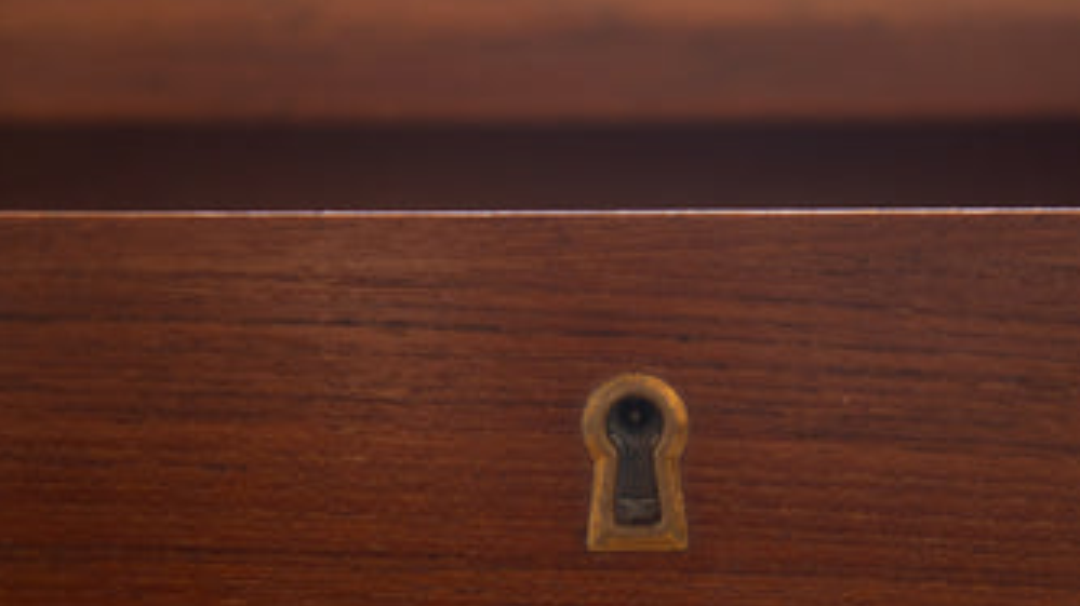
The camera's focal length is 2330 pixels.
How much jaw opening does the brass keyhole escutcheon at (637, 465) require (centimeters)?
About 1.4 centimeters across.
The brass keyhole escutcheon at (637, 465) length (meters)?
I'd say 0.030 meters.
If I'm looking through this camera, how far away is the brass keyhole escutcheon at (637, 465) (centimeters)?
40.1 centimeters, roughly.
